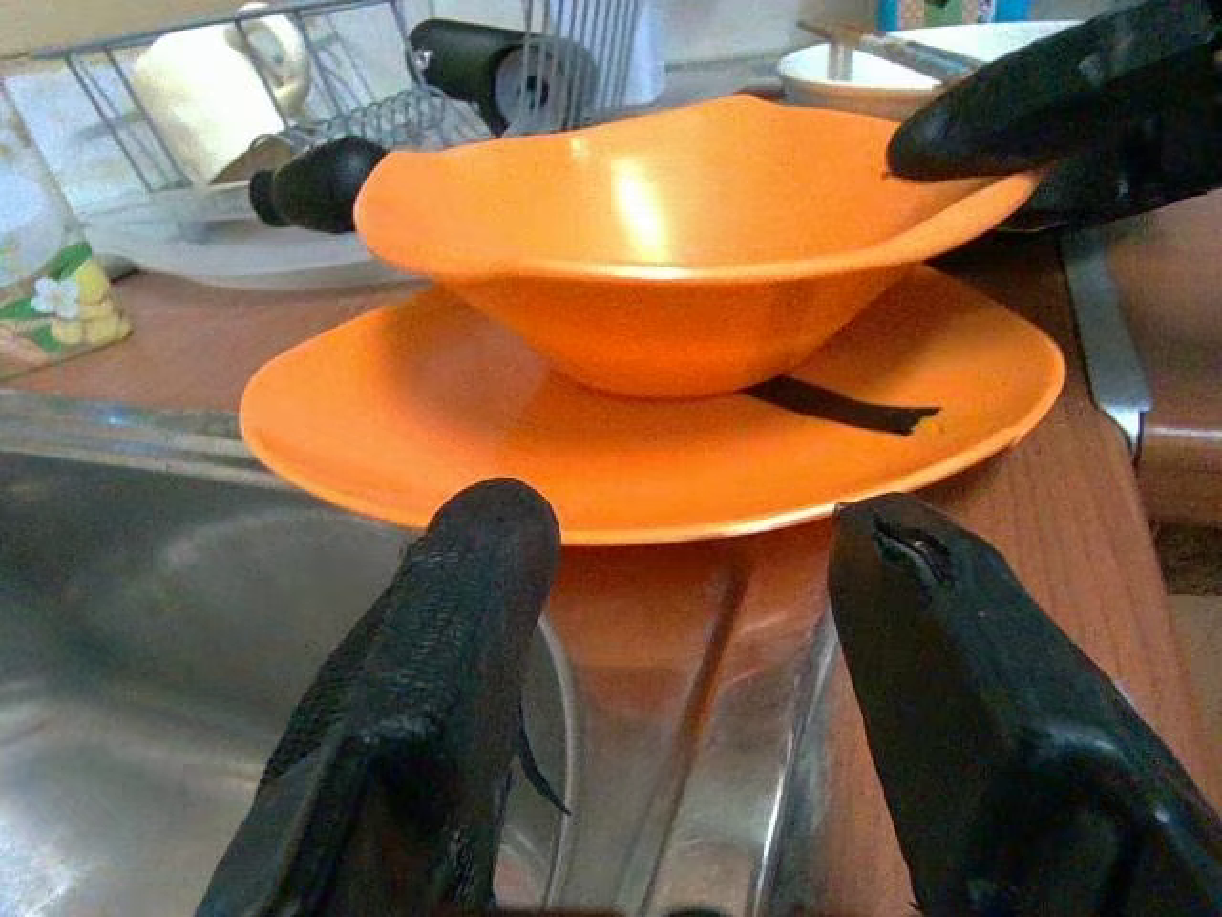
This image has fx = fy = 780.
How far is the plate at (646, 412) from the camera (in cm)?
19.0
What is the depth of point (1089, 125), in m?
0.18
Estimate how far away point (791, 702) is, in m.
0.15
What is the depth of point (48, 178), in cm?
33.4
